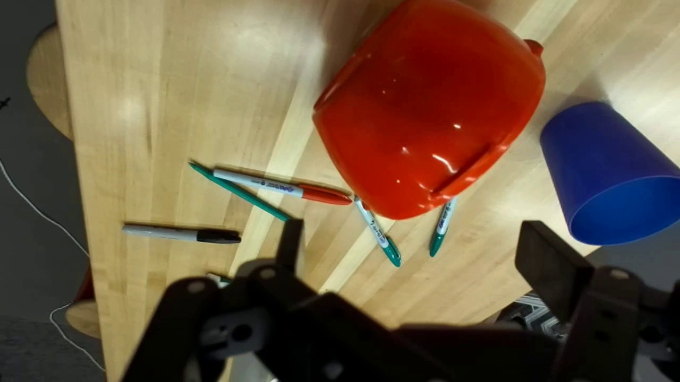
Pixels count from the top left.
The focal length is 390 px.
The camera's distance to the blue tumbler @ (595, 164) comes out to 28 cm.
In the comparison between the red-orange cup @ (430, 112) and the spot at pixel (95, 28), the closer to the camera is the red-orange cup @ (430, 112).
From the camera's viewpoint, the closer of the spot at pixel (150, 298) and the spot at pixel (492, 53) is the spot at pixel (492, 53).
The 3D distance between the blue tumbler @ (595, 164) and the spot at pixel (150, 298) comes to 60 cm.
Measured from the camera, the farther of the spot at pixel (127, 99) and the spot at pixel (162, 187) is the spot at pixel (162, 187).
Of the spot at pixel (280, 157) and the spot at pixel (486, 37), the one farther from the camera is the spot at pixel (280, 157).
